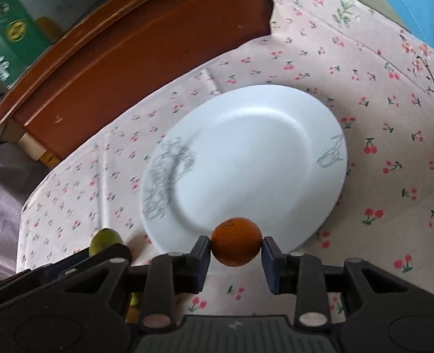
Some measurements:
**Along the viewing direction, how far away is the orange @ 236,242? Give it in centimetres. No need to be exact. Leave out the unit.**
13

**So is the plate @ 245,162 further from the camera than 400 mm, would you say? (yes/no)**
no

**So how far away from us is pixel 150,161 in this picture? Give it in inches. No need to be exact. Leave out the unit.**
12

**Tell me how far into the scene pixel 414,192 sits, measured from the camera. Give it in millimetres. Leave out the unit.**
164

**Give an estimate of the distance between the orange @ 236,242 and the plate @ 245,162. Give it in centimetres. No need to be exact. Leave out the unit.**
13

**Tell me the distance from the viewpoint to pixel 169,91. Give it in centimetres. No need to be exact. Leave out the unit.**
39

